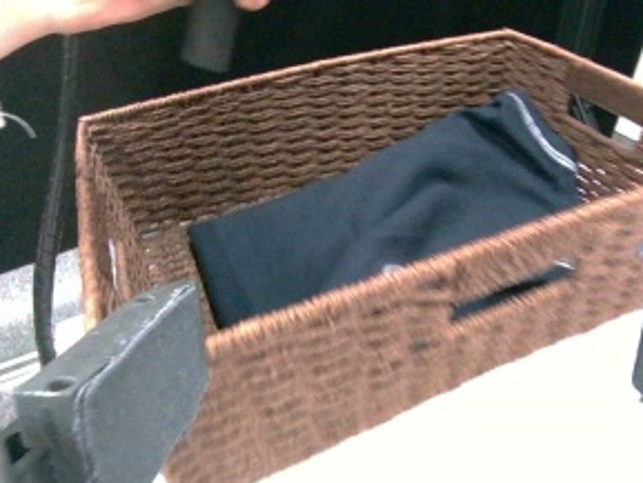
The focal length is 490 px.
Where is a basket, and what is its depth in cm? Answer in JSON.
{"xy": [372, 334], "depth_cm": 22.0}
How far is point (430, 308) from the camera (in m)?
0.225
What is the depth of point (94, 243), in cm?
23.8
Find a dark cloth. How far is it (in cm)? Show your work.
Pixel: (394, 212)
Edges: (201, 272), (563, 140)
Span in the image = √((563 - 201)² + (272 - 140)²) = 385 px
Real span ≈ 31.7 cm
Distance from the camera = focal length · real span / span in the image = 490 · 31.7 / 385 = 40.3 cm
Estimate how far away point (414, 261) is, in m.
0.366
